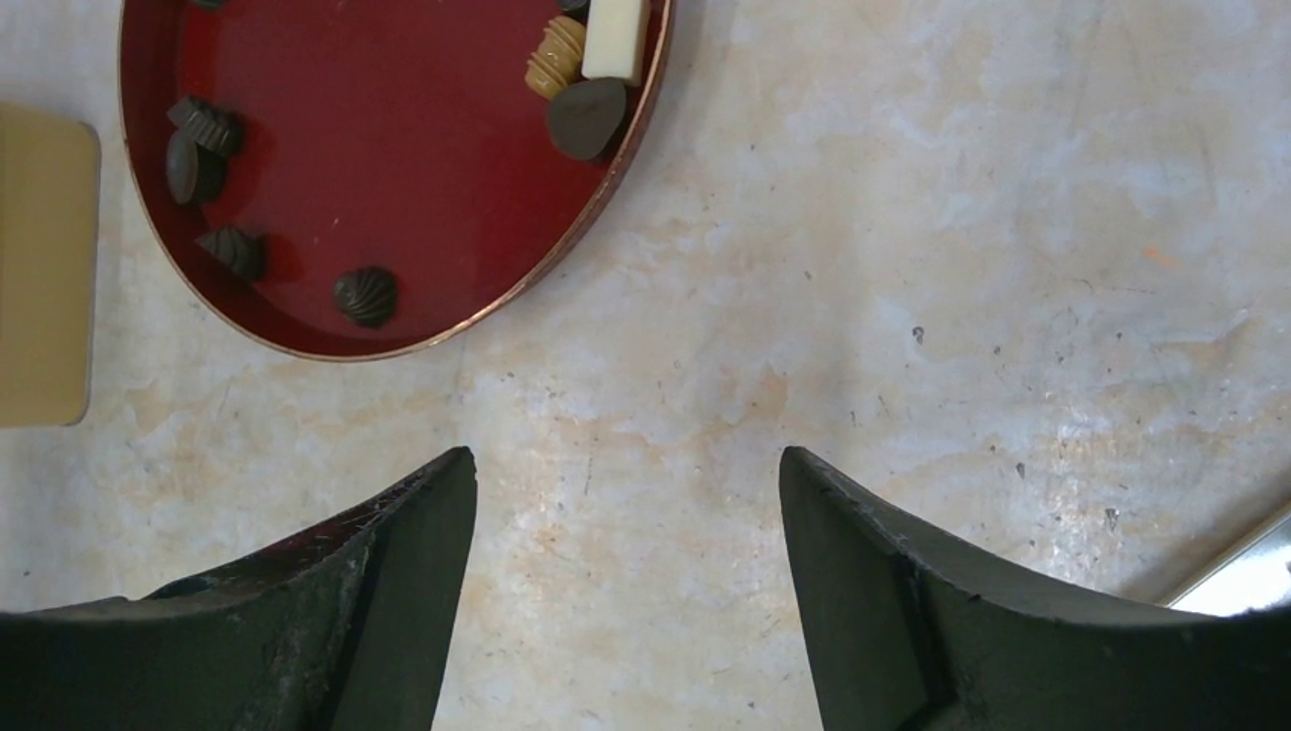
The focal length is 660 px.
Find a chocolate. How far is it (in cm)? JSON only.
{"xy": [589, 107], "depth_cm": 25.2}
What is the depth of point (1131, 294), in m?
0.210
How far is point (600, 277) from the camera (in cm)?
27.4
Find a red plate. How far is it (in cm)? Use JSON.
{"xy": [401, 174], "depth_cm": 30.5}
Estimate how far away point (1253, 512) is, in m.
0.200
